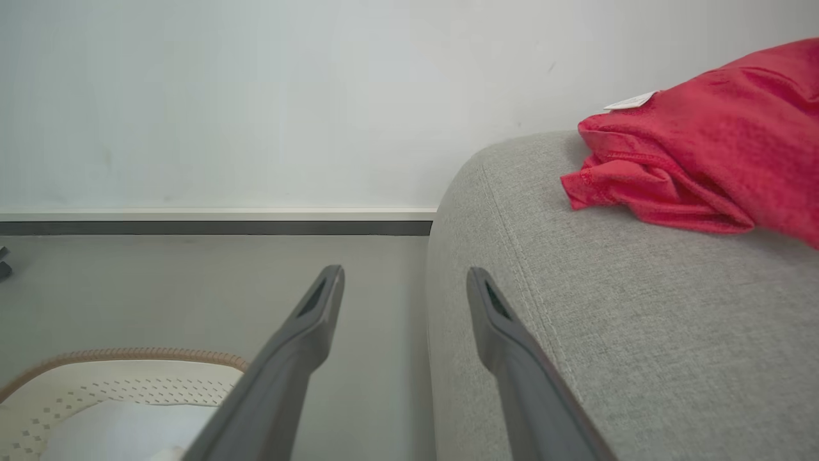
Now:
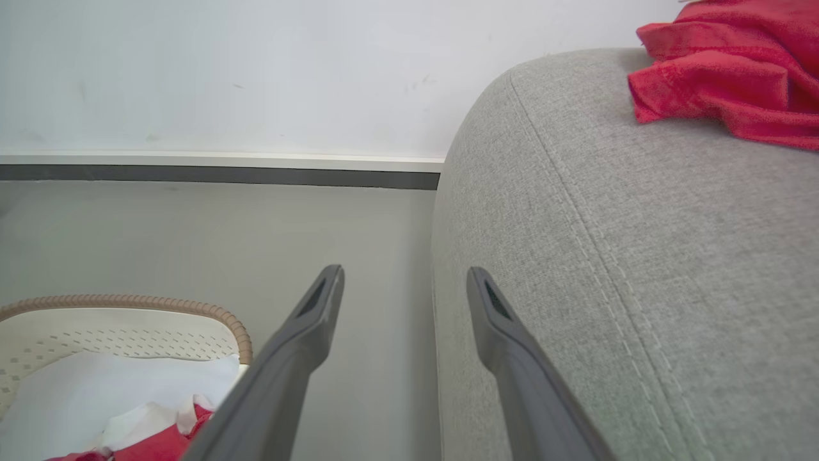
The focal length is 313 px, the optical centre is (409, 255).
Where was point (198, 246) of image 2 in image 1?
[210, 295]
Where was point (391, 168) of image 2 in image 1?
[387, 218]
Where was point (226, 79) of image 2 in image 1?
[239, 147]
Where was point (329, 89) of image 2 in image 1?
[331, 153]
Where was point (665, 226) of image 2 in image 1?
[584, 295]
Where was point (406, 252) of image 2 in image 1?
[403, 295]
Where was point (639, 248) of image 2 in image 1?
[566, 311]
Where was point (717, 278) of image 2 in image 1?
[616, 335]
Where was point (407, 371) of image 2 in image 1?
[407, 408]
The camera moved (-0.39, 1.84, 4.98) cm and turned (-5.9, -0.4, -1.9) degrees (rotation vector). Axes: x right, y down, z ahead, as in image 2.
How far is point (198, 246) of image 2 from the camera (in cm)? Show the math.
Match in image 1: (210, 295)
Lens distortion: small
With the camera's turn undone = (210, 295) rotated by (5.9, 0.4, 1.9) degrees = (214, 256)
Parallax in x = 214 - 198 = 16 px
Pixels from centre = 214 - 409 = -195 px
Depth = (focal length · move right - pixels from centre · move ahead) / parallax = (313 · (-0.39) - (-195) · 4.98) / 16 = (-122.07 - (-971.1)) / 16 = 849.03 / 16 = 53.1 cm
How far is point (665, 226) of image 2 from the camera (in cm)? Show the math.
Match in image 1: (584, 295)
Lens distortion: small
With the camera's turn undone = (584, 295) rotated by (5.9, 0.4, 1.9) degrees = (584, 268)
Parallax in x = 584 - 665 = -81 px
Pixels from centre = 584 - 409 = 175 px
Depth = (focal length · move right - pixels from centre · move ahead) / parallax = (313 · (-0.39) - 175 · 4.98) / (-81) = (-122.07 - 871.5) / (-81) = -993.57 / (-81) = 12.3 cm
